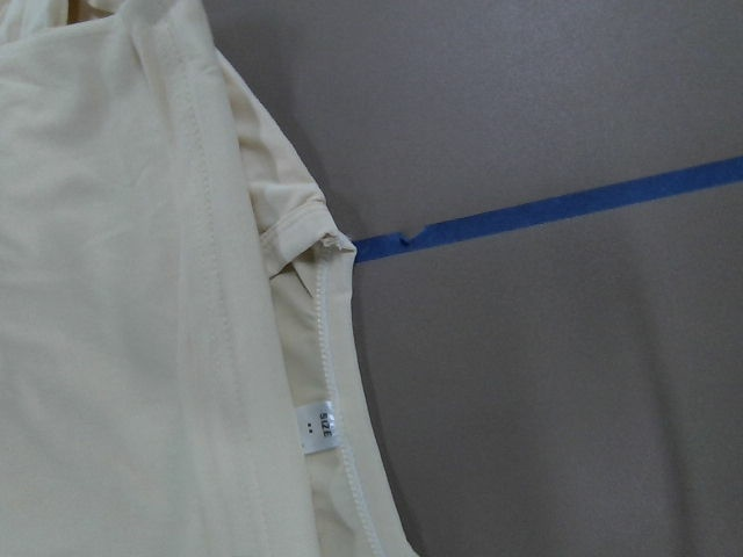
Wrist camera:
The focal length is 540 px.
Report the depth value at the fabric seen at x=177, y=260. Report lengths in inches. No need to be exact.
About 10 in.
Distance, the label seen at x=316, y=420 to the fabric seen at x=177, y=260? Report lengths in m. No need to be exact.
About 0.10 m.
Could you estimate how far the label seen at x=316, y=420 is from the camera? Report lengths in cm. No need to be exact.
About 23 cm.
